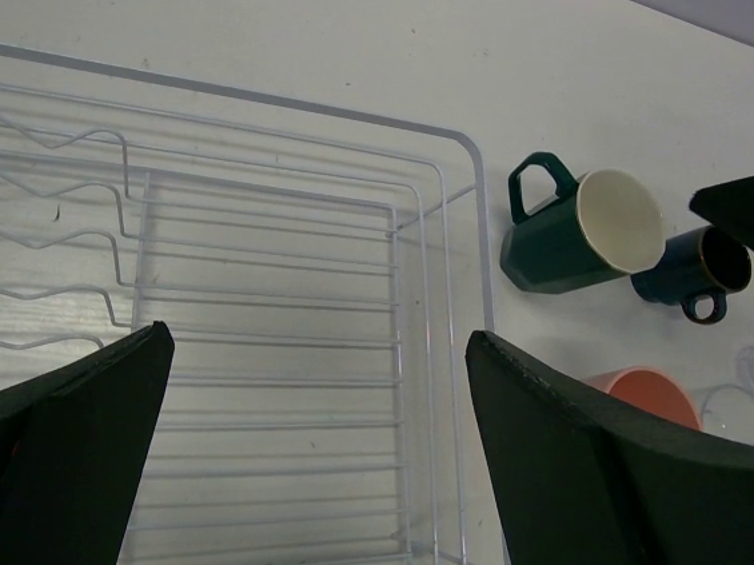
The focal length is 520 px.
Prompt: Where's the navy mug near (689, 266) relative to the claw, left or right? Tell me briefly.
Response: Going by the photo, right.

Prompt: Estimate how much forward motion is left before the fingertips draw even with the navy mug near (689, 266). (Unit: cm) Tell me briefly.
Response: Roughly 22.2 cm ahead of the tips.

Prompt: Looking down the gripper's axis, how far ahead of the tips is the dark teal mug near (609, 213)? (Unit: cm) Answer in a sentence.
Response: I'd say 22.3 cm.

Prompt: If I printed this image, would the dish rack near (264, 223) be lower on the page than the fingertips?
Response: No.

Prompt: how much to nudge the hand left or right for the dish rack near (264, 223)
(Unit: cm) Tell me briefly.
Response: Just about 5.4 cm left.

